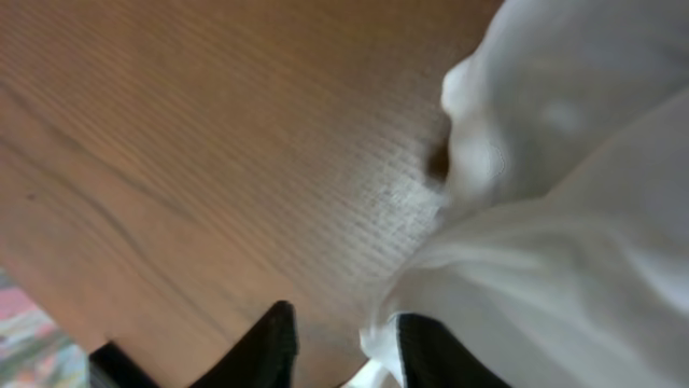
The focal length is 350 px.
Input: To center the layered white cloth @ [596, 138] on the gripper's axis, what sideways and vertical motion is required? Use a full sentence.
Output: The sideways and vertical offset from the gripper's axis to the layered white cloth @ [596, 138] is 0.075 metres to the right and 0.042 metres up.
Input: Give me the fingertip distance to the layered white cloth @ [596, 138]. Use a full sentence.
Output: Distance from the claw tips to the layered white cloth @ [596, 138] is estimated at 0.091 metres.
